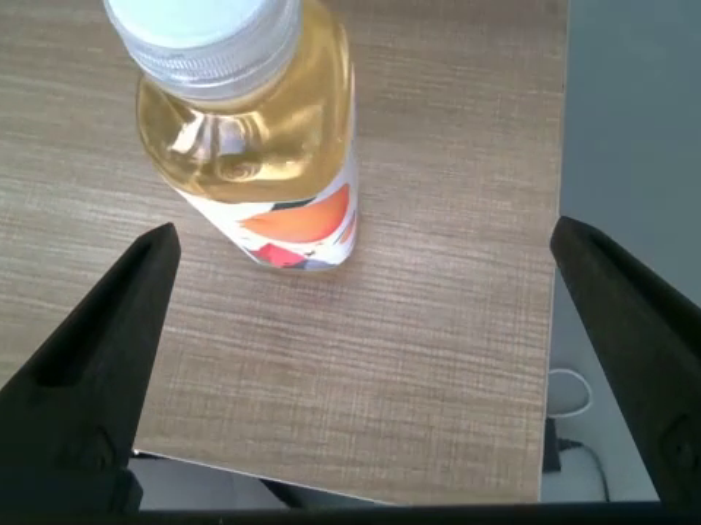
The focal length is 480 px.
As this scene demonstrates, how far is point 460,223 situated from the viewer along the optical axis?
0.889ft

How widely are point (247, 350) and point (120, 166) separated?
141 millimetres

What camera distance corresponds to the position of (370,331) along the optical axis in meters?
0.256

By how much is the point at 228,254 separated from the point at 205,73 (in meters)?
0.185

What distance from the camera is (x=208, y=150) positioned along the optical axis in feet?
0.384

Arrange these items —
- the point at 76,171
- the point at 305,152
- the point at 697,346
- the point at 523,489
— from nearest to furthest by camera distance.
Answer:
1. the point at 697,346
2. the point at 305,152
3. the point at 523,489
4. the point at 76,171

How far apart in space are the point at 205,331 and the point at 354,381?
0.085m

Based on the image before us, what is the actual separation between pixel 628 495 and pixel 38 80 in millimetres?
1095

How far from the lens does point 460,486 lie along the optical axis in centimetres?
23.6

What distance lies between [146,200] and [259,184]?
0.593 ft

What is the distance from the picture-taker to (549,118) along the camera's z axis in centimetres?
28.7

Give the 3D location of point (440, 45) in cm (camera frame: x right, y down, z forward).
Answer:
(5.6, -13.7, 30.1)

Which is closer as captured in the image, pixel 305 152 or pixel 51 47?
pixel 305 152

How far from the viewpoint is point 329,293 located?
26.2cm

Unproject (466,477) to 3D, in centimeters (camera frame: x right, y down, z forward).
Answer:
(5.6, 10.6, 23.7)

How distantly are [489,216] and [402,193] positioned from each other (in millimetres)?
51

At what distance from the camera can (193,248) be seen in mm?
270

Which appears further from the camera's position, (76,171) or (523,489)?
(76,171)

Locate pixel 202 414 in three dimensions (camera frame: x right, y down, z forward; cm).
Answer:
(-7.9, 8.0, 24.6)

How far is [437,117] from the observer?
0.288 metres

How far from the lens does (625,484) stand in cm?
90.3

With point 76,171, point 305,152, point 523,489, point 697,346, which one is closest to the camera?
point 697,346

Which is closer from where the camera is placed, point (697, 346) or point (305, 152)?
point (697, 346)
